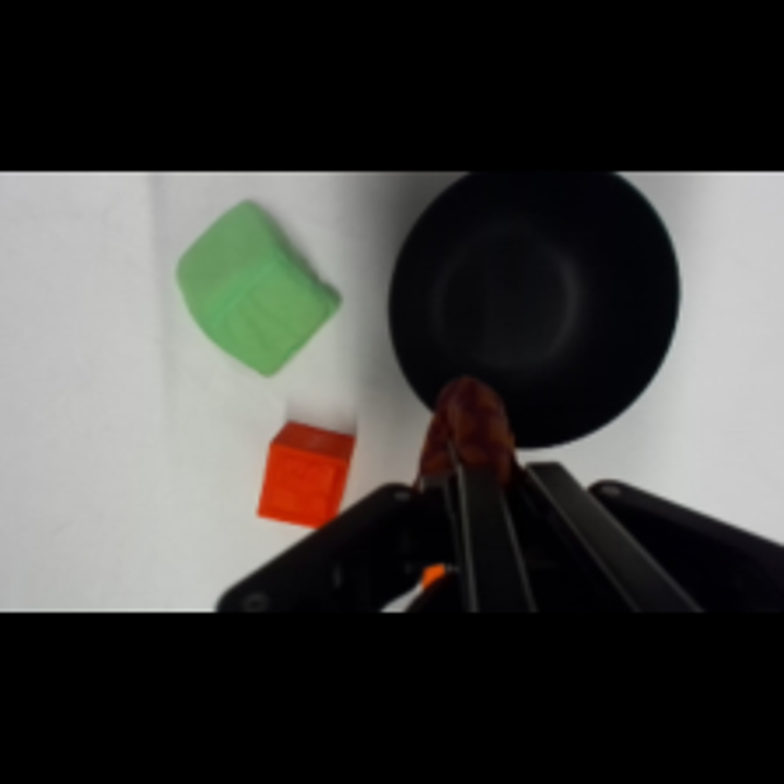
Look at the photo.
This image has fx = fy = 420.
The distance from the camera to the small red cube is 11.6 in.
To fit around the soft-edged green block, the fingers should spread 4.1 in.
